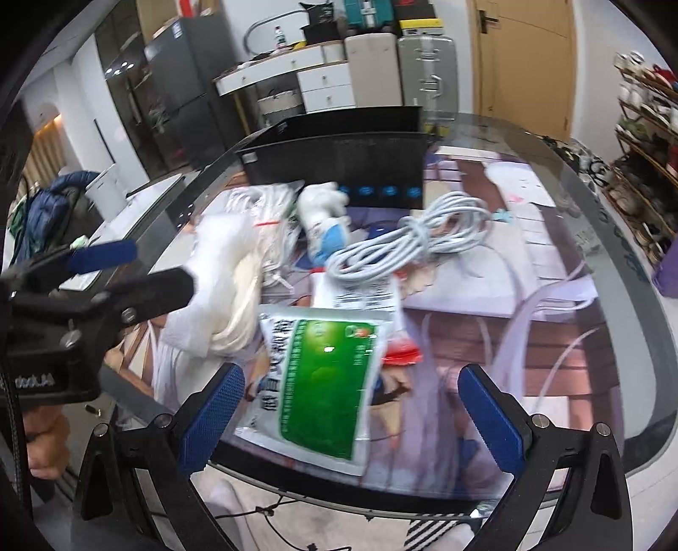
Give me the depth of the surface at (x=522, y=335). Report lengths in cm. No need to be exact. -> roughly 13 cm
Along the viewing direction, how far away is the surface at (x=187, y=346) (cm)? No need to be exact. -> roughly 12 cm
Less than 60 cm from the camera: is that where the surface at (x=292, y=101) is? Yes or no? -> no
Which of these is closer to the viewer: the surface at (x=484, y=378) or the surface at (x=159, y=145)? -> the surface at (x=484, y=378)
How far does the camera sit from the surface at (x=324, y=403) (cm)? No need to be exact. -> roughly 11 cm
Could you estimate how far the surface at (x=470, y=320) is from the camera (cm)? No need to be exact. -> roughly 15 cm
